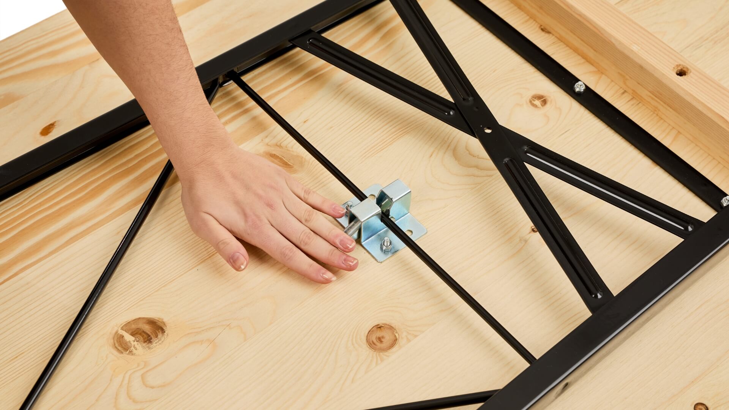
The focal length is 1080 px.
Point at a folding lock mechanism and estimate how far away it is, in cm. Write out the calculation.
Position in the image: (372, 223)
Opposite edges: (352, 237), (410, 201)
Apparent span = √((410 − 352)² + (237 − 201)²) = 68 px
Actual span ≈ 5.5 cm
Depth = focal length × actual span / apparent span = 1080 × 5.5 / 68 = 87.4 cm
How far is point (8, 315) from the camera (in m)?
0.83
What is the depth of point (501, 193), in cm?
90.6
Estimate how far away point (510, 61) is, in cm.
99.7
